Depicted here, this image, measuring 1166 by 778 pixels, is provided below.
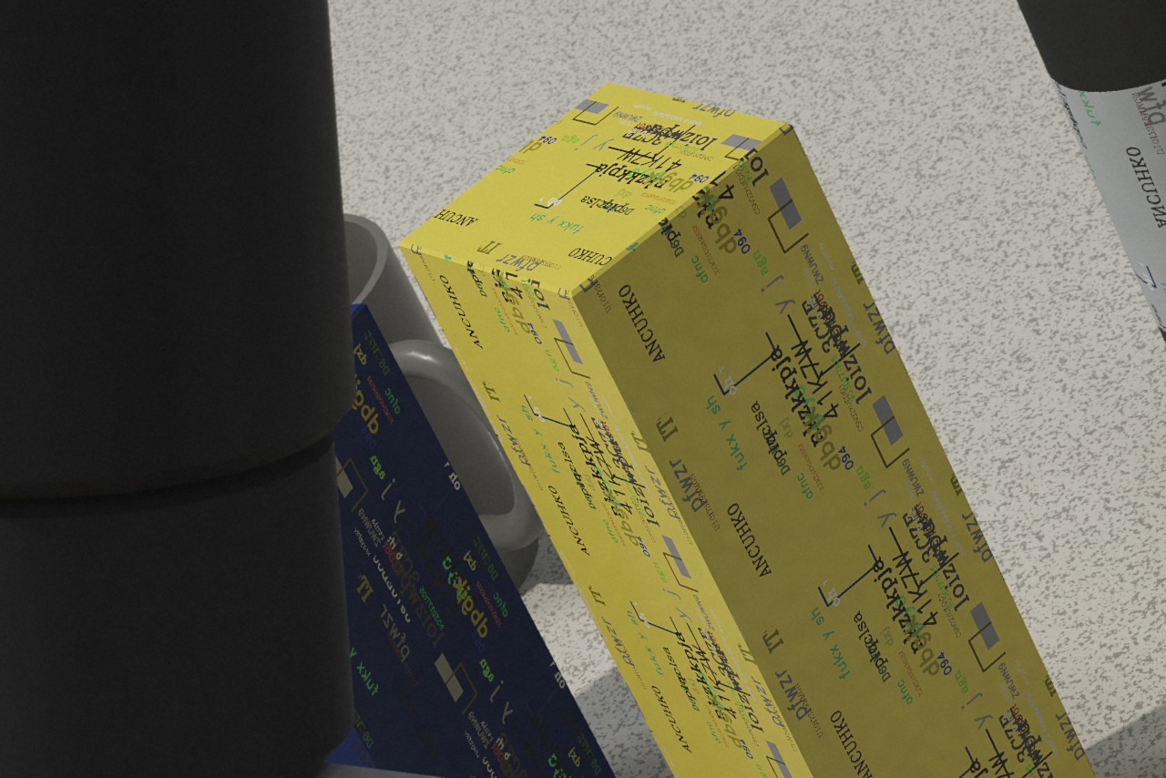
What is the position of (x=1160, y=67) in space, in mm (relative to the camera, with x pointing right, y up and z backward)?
(137, 76, -1116)

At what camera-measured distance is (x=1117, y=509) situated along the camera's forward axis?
1.192 metres

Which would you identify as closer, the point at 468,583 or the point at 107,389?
the point at 107,389

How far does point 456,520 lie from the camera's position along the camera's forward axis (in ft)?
3.600

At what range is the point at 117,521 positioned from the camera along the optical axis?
0.629 metres

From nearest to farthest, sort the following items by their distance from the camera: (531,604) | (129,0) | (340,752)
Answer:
(129,0), (340,752), (531,604)

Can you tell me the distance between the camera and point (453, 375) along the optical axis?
122.7 cm

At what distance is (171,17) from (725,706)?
1.377 feet

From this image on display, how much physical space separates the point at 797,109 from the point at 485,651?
39.3 centimetres

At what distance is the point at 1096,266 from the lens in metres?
1.298

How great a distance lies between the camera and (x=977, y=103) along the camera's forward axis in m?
1.409

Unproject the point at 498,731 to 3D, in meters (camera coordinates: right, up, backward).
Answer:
(-0.020, -0.080, -1.105)

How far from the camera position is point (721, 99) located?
4.872 feet

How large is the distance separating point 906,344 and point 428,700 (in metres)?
0.267

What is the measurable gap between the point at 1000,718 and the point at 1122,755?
0.298 feet

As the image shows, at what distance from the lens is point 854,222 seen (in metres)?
1.379

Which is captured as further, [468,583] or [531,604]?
[531,604]

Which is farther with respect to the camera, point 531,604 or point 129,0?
point 531,604

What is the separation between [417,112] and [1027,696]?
593 mm

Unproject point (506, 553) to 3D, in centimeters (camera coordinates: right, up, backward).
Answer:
(-2.1, -4.5, -128.1)

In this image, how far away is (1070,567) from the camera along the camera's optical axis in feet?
3.867

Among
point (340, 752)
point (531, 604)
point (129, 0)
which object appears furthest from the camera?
point (531, 604)
